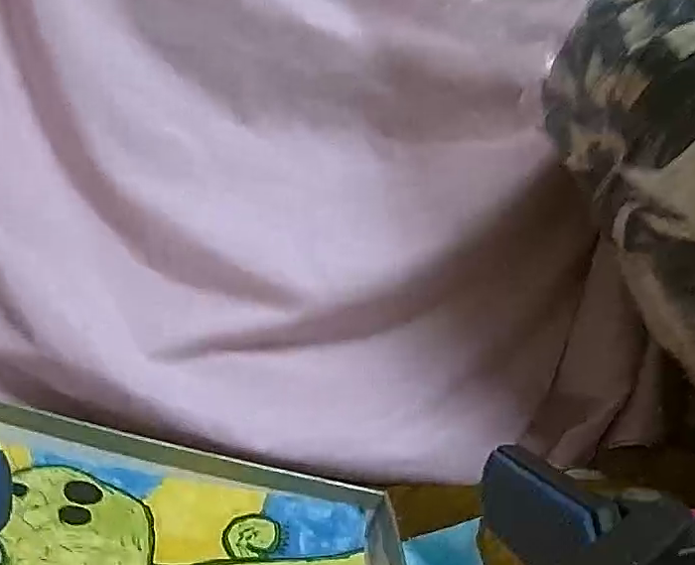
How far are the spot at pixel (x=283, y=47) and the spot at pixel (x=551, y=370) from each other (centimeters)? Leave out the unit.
33.9
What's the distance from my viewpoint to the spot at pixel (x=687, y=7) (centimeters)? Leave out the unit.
36.0
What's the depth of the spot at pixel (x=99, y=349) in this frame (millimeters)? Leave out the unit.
484
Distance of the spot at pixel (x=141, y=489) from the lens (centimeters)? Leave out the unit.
43.5
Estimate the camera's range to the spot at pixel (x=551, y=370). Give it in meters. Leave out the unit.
0.596
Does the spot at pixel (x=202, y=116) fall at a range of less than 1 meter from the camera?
yes
